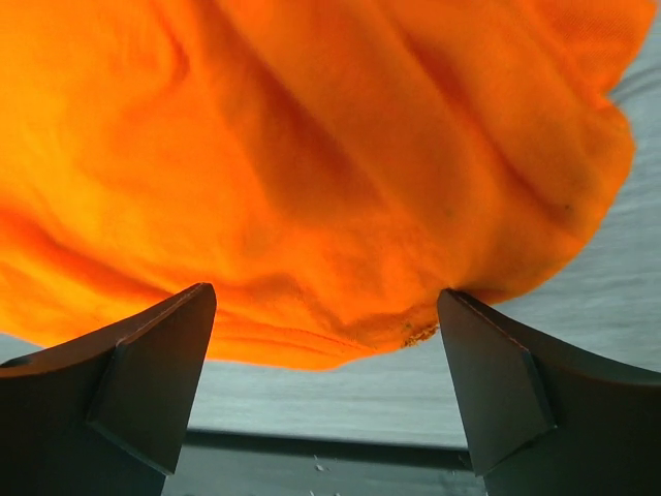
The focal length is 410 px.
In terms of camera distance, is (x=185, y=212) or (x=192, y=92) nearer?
(x=192, y=92)

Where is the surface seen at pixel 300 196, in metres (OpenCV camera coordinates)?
(-0.011, -0.018, 0.145)

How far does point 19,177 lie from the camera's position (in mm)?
184

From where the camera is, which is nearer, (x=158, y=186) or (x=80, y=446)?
(x=80, y=446)

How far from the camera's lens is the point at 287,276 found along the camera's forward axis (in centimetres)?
16.3

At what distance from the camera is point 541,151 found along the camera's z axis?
4.60 inches

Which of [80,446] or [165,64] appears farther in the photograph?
[165,64]

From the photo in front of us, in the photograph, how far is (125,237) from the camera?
17.6 cm

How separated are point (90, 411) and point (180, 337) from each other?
0.140ft

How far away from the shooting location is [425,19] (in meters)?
0.110

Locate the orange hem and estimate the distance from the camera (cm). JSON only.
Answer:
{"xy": [310, 358], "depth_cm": 18.6}

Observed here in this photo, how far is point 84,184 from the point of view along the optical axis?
17.0 cm

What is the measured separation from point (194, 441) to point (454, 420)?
17.9 cm

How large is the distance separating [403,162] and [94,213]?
0.446 feet

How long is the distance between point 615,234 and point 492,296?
42 millimetres

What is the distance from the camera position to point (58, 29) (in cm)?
14.3

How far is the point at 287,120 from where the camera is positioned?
135 millimetres

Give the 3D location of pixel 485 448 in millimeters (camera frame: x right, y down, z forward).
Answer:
(41, 53, 106)
